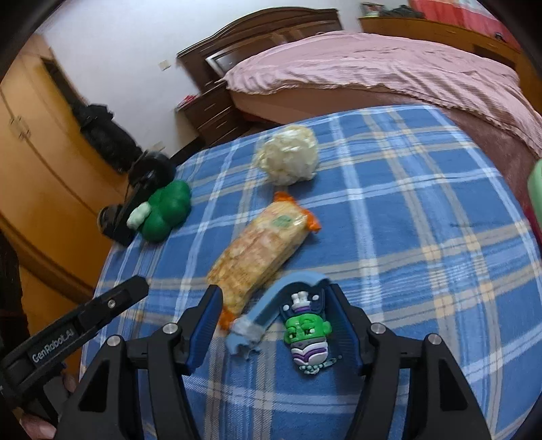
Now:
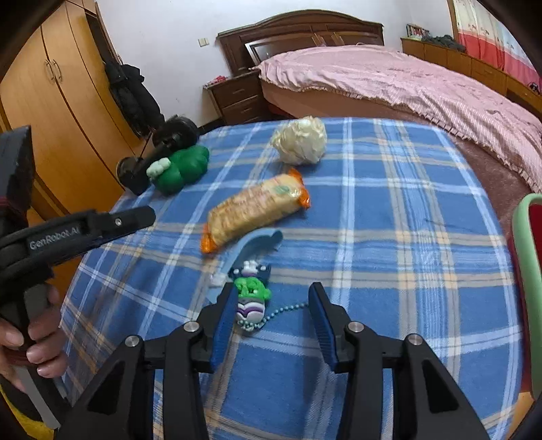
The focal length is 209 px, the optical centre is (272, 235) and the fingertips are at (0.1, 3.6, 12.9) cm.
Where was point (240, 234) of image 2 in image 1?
[257, 290]
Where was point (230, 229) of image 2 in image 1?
[244, 290]
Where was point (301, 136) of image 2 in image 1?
[289, 151]
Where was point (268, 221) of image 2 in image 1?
[282, 263]
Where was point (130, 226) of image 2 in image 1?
[125, 304]
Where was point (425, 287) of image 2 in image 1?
[464, 308]
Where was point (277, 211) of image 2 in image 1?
[289, 248]
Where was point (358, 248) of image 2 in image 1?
[385, 281]
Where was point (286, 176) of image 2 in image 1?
[281, 203]
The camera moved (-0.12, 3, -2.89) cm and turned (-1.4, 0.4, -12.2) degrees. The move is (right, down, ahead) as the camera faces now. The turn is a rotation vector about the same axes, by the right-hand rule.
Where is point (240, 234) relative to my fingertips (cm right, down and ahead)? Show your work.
Match in image 1: (257, 290)
Lens distortion: small
With the camera's turn undone = (257, 290) rotated by (1.4, -0.4, 12.2) degrees = (245, 280)
Disparity in y = 280 - 234 = 46 px
Pixels from centre = 280 - 235 = 45 px
Depth = (focal length * move down - pixels from centre * move ahead) / disparity = (209 * 3 - 45 * (-2.89)) / 46 = (627 - (-130.05)) / 46 = 757.05 / 46 = 16.5 cm
Right of the camera = (x - centre x) * depth / focal length = (240 - 272) * 16.5 / 209 = -2.5 cm
Down from the camera = (y - centre y) * depth / focal length = (234 - 235) * 16.5 / 209 = -0.1 cm
Offset = (right, down, depth) - fingertips = (-2.5, -0.1, 16.5) - (0.1, 3.6, 12.9) = (-2.6, -3.7, 3.6) cm
If I closed now, would that point be between the fingertips? no
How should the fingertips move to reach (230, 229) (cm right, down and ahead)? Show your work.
Match in image 1: (244, 290)
Lens distortion: small
With the camera's turn undone = (244, 290) rotated by (1.4, -0.4, 12.2) degrees = (232, 277)
Disparity in y = 277 - 229 = 48 px
Pixels from centre = 277 - 235 = 42 px
Depth = (focal length * move down - pixels from centre * move ahead) / disparity = (209 * 3 - 42 * (-2.89)) / 48 = (627 - (-121.38)) / 48 = 748.38 / 48 = 15.6 cm
Right of the camera = (x - centre x) * depth / focal length = (230 - 272) * 15.6 / 209 = -3.1 cm
Down from the camera = (y - centre y) * depth / focal length = (229 - 235) * 15.6 / 209 = -0.4 cm
Offset = (right, down, depth) - fingertips = (-3.1, -0.4, 15.6) - (0.1, 3.6, 12.9) = (-3.2, -4.0, 2.7) cm
If I closed now, would that point be between the fingertips? no
